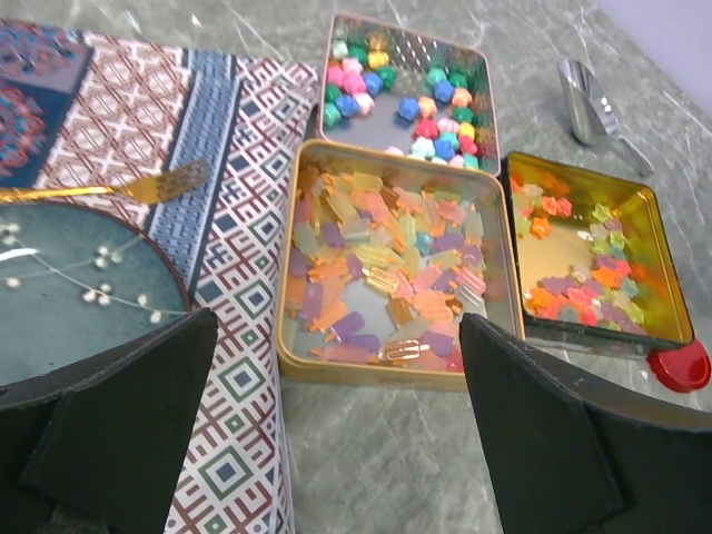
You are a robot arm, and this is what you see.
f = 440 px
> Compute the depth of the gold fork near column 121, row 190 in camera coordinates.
~34.6 centimeters
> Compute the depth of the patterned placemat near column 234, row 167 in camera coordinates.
~38.4 centimeters
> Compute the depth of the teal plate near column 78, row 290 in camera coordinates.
~30.0 centimeters
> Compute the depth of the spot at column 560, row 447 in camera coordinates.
~7.7 centimeters
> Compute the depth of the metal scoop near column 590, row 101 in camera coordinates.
~51.0 centimeters
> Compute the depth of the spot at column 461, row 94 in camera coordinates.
~47.5 centimeters
